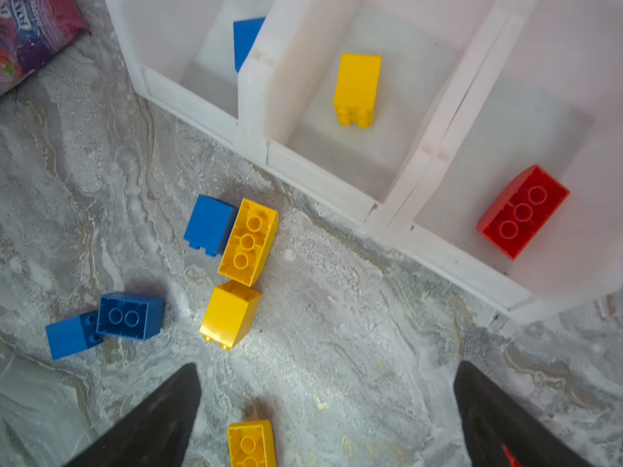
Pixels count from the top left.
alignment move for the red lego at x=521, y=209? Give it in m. right 0.152; up 0.010
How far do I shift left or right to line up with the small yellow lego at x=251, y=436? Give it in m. left 0.062
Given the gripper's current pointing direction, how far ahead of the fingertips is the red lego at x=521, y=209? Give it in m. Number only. 0.127
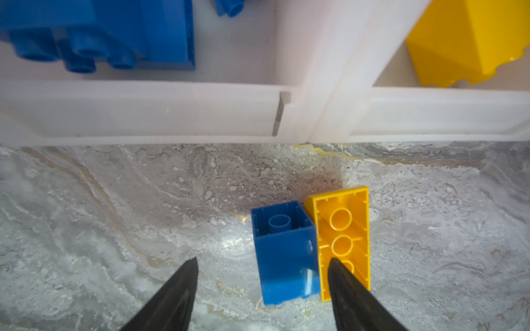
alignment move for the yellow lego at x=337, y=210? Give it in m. right 0.042; up 0.017
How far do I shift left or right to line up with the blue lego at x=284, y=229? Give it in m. right 0.011
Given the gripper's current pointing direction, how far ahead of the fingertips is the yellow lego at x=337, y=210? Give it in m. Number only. 0.020
